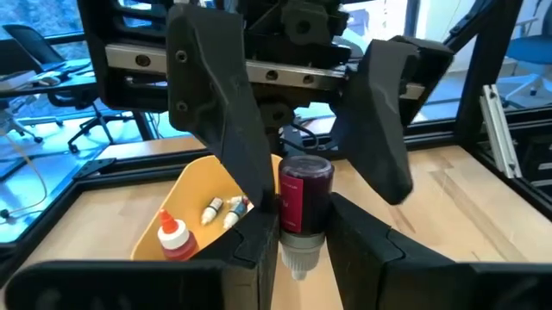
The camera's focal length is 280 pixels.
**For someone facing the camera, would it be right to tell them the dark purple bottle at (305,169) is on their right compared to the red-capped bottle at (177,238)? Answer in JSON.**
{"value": "no"}

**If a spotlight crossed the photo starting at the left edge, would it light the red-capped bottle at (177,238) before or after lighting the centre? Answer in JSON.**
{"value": "before"}

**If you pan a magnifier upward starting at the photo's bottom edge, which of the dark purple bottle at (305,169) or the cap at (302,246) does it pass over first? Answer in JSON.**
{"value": "the cap"}

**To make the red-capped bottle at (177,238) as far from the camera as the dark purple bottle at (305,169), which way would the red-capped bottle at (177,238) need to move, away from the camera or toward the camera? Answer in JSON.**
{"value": "toward the camera"}

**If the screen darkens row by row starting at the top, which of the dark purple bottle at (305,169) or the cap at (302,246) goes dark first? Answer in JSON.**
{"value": "the dark purple bottle"}

